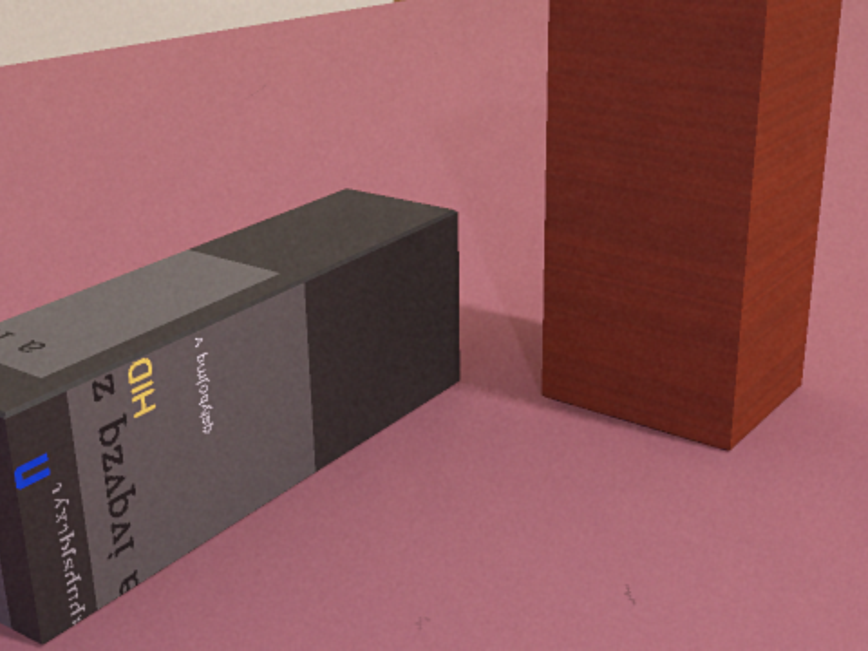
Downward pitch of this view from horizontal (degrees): 23
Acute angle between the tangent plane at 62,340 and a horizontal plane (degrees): 0
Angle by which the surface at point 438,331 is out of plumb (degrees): 0
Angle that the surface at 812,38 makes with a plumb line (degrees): 0
